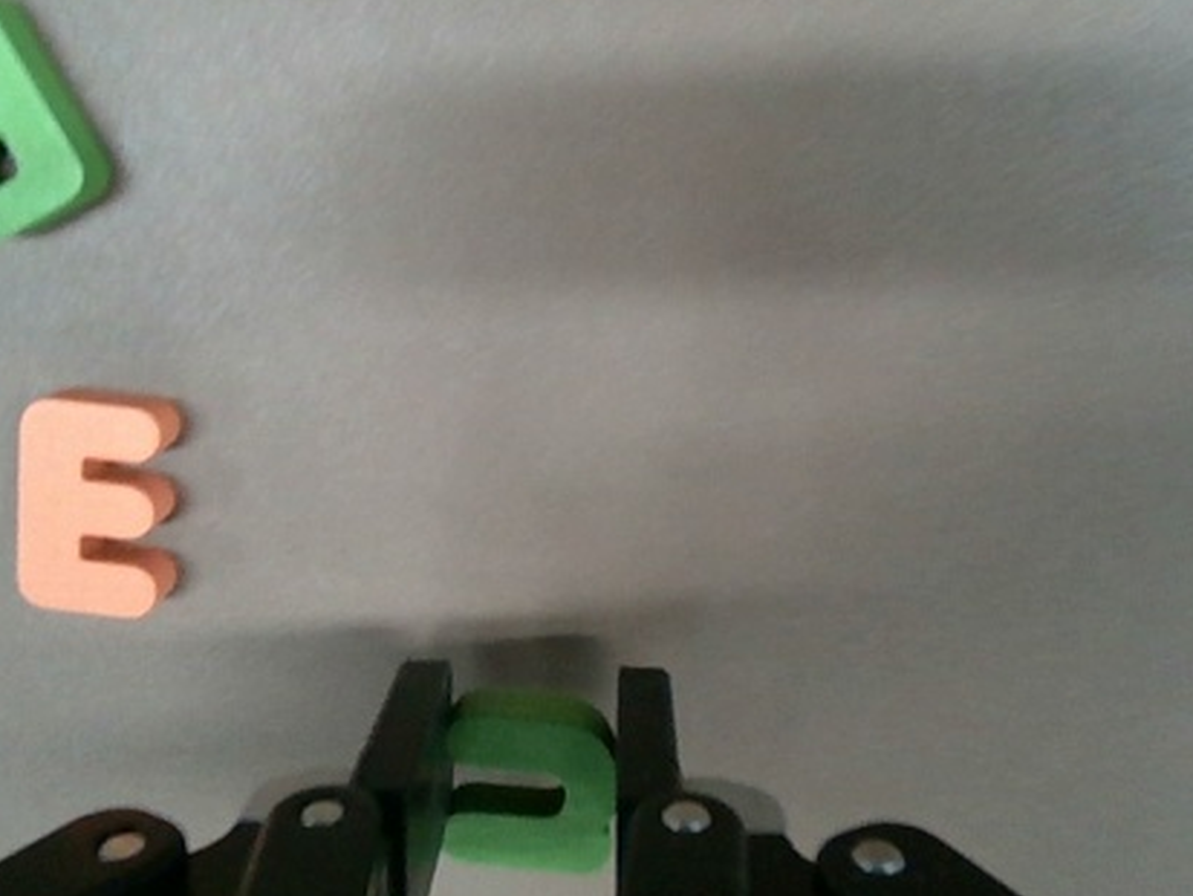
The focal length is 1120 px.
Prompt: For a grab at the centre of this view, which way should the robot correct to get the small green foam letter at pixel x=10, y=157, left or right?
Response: left

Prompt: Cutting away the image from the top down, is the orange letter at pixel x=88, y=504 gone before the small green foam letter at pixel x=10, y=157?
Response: no

